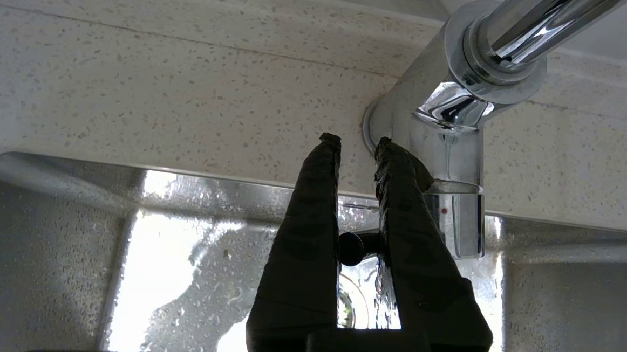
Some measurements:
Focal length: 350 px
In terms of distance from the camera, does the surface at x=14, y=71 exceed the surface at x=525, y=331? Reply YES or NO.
NO
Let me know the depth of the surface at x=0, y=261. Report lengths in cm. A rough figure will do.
Roughly 22 cm.
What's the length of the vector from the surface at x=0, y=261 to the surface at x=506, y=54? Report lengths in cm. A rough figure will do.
approx 29 cm
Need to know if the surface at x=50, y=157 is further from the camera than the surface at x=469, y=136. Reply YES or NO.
YES
